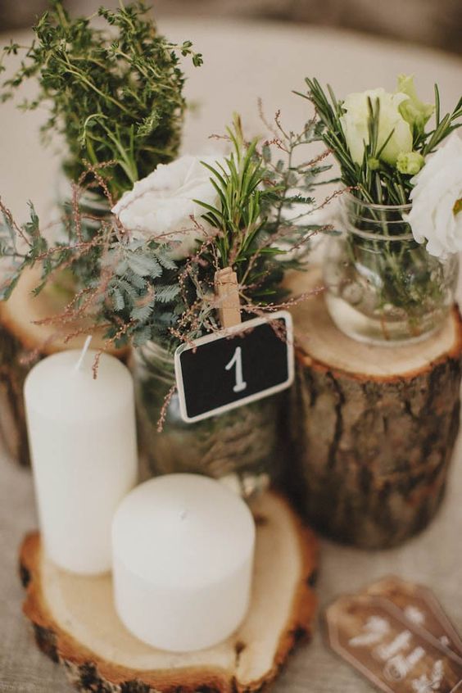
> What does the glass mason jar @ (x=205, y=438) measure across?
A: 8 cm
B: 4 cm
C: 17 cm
A: 8 cm
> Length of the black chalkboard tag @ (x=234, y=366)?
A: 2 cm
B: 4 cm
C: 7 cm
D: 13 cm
C: 7 cm
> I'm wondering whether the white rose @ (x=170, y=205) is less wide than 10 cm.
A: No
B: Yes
B: Yes
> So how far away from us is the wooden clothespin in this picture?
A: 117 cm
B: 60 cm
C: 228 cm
B: 60 cm
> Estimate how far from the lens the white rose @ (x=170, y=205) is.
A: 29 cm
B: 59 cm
B: 59 cm
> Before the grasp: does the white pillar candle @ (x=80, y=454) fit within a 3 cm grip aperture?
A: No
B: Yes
A: No
